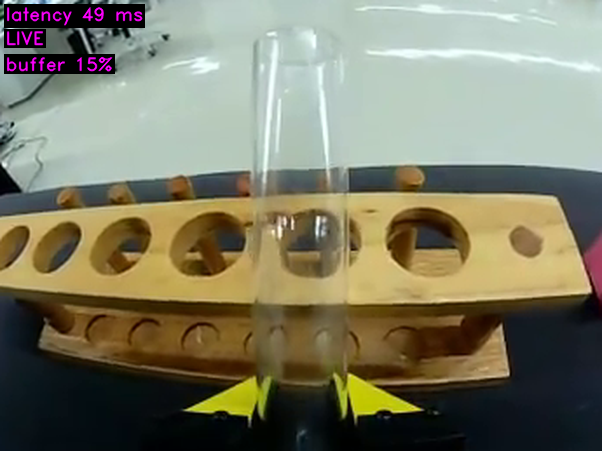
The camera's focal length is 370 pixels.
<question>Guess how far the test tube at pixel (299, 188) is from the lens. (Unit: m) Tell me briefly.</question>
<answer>0.091 meters.</answer>
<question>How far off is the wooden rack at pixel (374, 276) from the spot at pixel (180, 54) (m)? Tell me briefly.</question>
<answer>Looks like 2.756 meters.</answer>
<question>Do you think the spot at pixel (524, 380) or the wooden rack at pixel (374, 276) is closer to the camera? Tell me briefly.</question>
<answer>The wooden rack at pixel (374, 276), I think.</answer>
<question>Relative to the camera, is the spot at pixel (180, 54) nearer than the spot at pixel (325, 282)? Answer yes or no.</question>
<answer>no</answer>
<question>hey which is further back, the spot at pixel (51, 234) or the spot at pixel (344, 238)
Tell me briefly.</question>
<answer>The spot at pixel (51, 234) is the more distant one.</answer>
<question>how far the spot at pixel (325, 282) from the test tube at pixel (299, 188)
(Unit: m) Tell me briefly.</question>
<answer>Roughly 0.024 meters.</answer>
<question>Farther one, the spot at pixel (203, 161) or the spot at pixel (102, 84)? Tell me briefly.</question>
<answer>My answer is the spot at pixel (102, 84).</answer>
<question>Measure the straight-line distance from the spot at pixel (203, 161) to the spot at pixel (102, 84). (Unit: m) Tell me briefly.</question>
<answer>Straight line: 1.534 meters.</answer>
